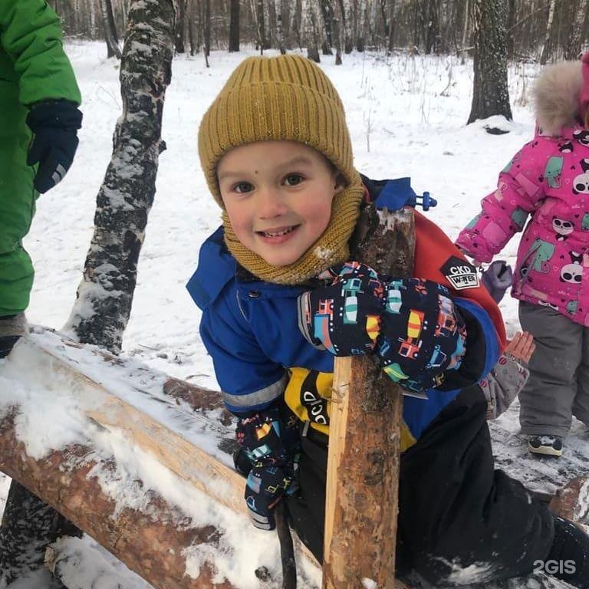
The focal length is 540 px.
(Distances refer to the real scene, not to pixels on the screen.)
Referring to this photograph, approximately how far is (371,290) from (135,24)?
2.51 metres

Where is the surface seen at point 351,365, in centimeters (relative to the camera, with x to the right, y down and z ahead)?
(11, 14, 107)

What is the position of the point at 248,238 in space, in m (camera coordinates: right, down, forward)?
(-0.11, -0.13, 1.28)

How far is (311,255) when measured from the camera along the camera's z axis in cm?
123

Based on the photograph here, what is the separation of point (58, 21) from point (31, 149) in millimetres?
538

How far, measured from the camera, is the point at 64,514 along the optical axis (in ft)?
6.06

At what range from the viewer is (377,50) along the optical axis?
23.0 meters

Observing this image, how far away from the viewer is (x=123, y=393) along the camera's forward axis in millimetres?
1975

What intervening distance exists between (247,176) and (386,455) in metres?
0.68

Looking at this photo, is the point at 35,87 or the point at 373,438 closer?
the point at 373,438

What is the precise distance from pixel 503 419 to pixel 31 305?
3773mm

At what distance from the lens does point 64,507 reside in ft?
5.93

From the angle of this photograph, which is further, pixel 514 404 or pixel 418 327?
pixel 514 404

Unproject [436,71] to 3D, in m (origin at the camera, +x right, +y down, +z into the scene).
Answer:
(3.99, -6.25, 15.23)

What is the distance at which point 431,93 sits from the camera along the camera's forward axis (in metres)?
12.1

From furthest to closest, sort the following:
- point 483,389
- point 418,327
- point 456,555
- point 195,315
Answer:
1. point 195,315
2. point 483,389
3. point 456,555
4. point 418,327

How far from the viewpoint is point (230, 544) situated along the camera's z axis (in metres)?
1.49

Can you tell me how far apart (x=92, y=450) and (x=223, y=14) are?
28006 millimetres

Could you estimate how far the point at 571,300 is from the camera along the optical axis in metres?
2.51

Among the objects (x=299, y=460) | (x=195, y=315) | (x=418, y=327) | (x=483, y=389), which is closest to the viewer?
(x=418, y=327)

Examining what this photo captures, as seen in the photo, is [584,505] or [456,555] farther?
[584,505]

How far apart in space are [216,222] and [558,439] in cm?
443

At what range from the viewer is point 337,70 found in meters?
16.5
